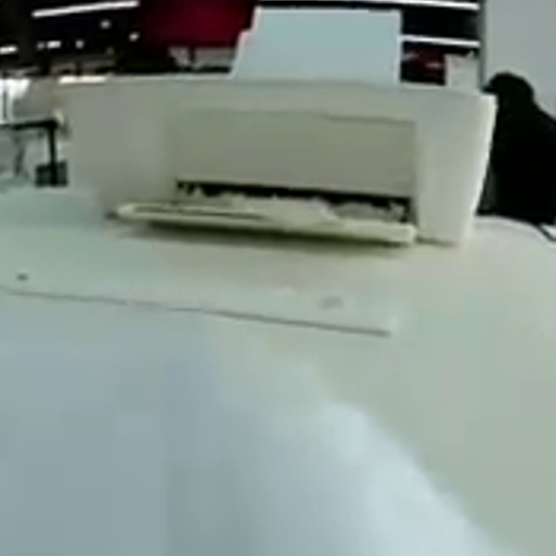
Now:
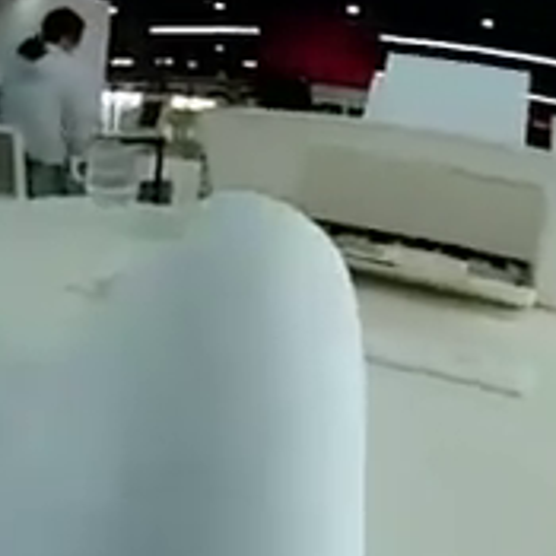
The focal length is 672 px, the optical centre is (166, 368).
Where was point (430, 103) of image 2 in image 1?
[301, 53]
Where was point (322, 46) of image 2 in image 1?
[205, 10]
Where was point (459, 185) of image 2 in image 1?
[329, 130]
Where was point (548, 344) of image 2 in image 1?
[437, 279]
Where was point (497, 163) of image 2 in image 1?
[365, 104]
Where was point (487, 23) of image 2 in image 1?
out of view
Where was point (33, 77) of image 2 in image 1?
out of view
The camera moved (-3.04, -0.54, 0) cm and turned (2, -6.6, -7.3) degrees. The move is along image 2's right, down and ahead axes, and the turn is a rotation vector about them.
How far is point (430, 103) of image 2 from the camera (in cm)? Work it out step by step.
Same point in image 1: (301, 53)
Lens distortion: too large to triangulate
Depth ≈ 79.7 cm
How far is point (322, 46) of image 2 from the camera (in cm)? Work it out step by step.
Same point in image 1: (205, 10)
Lens distortion: too large to triangulate
Depth ≈ 298.1 cm
